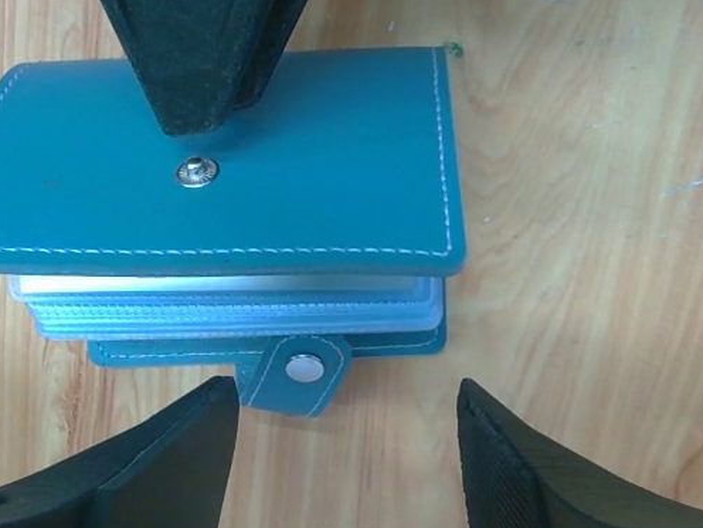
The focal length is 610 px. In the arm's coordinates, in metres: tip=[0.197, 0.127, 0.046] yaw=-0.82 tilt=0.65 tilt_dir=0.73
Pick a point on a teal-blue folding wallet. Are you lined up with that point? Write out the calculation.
Teal-blue folding wallet: at (271, 273)
Spot straight below the gripper: (340, 388)
Error right in the image ≈ -0.010 m
Error up in the image ≈ 0.035 m
Image right, in the arm's axes = (cos(yaw), sin(yaw)) = (cos(-0.82), sin(-0.82)) = (0.682, -0.731)
Image up, in the arm's axes = (-sin(yaw), cos(yaw)) = (0.731, 0.682)
Move = error right × image right + error up × image up = -0.010 × (0.682, -0.731) + 0.035 × (0.731, 0.682) = (0.019, 0.031) m
Target = tip + move = (0.197, 0.127) + (0.019, 0.031) = (0.216, 0.158) m
Distance to move = √(0.019² + 0.031²) = 0.036 m
Lined up (within 0.02 m)? 0.036 ≥ 0.02, so no
